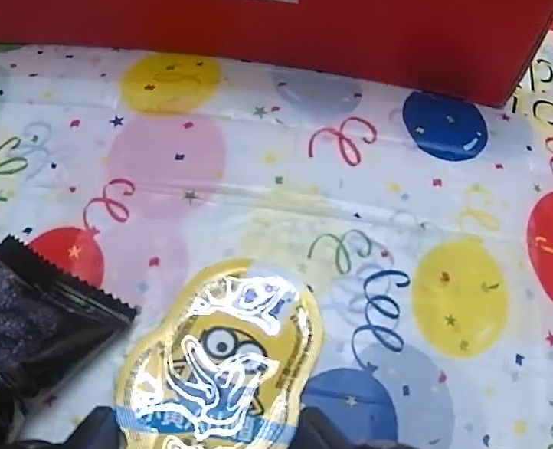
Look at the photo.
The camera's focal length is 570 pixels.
What is the distance between the camera and point [112, 55]?
=> 0.241m
Along the viewing direction, how far away is point [163, 86]?
=> 0.232m
depth from camera for point [479, 76]
=> 0.232m
Depth reading at point [372, 172]?
=> 0.218m
From this vantage point, how far off is point [481, 96]?
=> 0.242m
Can you tell how far point [427, 268] is from the camera?
=> 0.199m
dist point [163, 86] to point [76, 14]?
=> 0.052m
